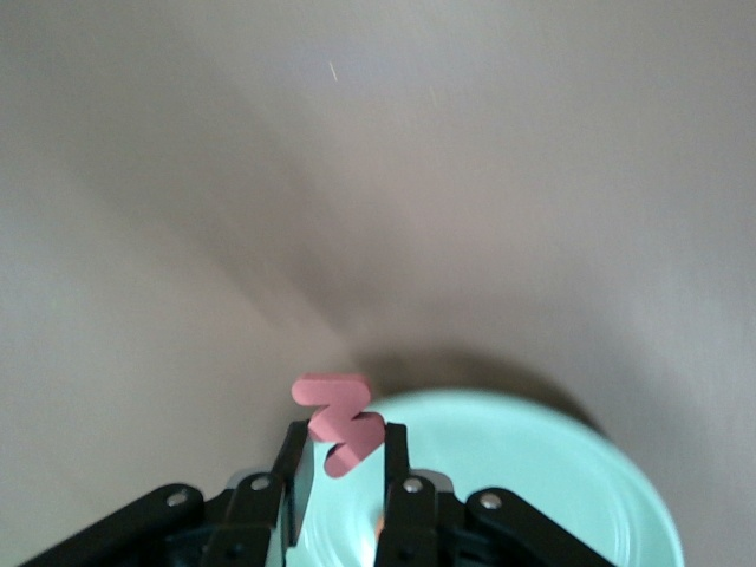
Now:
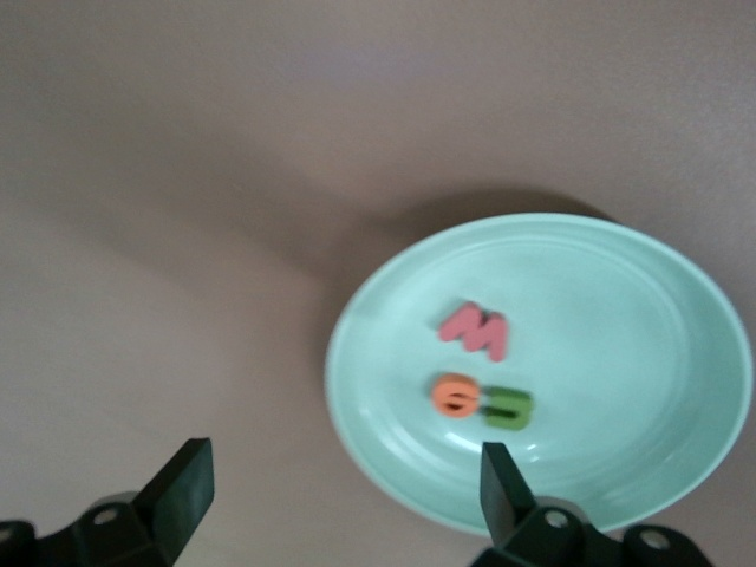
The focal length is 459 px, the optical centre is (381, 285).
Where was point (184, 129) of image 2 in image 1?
[236, 194]
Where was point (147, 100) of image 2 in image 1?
[210, 154]
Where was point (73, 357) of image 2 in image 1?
[8, 353]
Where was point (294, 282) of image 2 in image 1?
[283, 370]
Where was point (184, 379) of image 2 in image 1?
[124, 418]
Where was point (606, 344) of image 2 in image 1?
hidden
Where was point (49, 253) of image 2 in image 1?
[34, 246]
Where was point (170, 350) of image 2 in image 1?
[122, 385]
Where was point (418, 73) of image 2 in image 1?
[480, 239]
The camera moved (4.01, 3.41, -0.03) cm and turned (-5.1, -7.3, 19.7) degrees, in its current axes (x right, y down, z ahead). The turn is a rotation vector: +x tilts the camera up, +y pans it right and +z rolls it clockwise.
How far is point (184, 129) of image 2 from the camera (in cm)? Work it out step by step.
Match in image 1: (236, 194)
Lens distortion: small
Without the rotation = (236, 194) rotated by (5.1, 7.3, -19.7) degrees = (267, 199)
Shift in x = 267 - 184 = 83 px
Pixels from centre = 267 - 381 = -114 px
Depth = (focal length * move right - pixels from centre * move ahead) / shift = (459 * 4.01 - (-114) * (-0.03)) / 83 = (1840.59 - 3.42) / 83 = 1837.17 / 83 = 22.1 cm
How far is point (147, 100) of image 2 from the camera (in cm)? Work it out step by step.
Match in image 1: (210, 154)
Lens distortion: small
Without the rotation = (210, 154) rotated by (5.1, 7.3, -19.7) degrees = (230, 171)
Shift in x = 230 - 147 = 83 px
Pixels from centre = 230 - 381 = -151 px
Depth = (focal length * move right - pixels from centre * move ahead) / shift = (459 * 4.01 - (-151) * (-0.03)) / 83 = (1840.59 - 4.53) / 83 = 1836.06 / 83 = 22.1 cm
